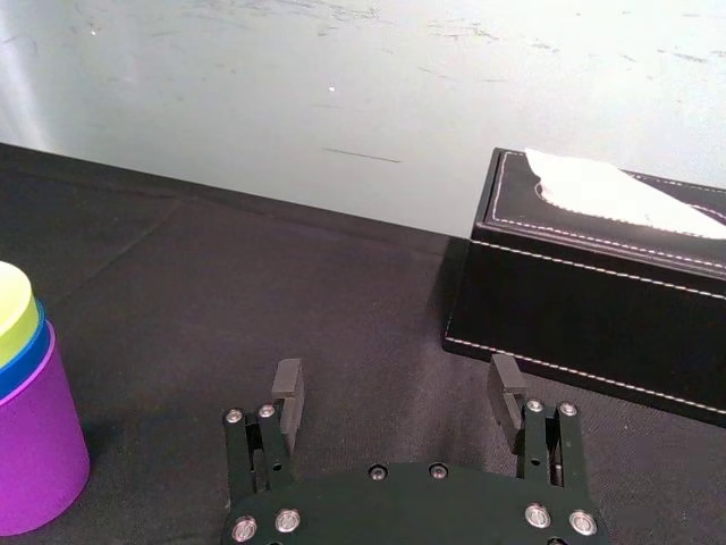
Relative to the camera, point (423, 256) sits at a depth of 37.9 cm.
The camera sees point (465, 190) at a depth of 65.4 cm.
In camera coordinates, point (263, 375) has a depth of 26.4 cm.
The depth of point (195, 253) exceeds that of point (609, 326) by 11.4 cm.
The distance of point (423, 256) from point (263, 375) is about 17.6 cm.
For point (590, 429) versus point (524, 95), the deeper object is point (524, 95).
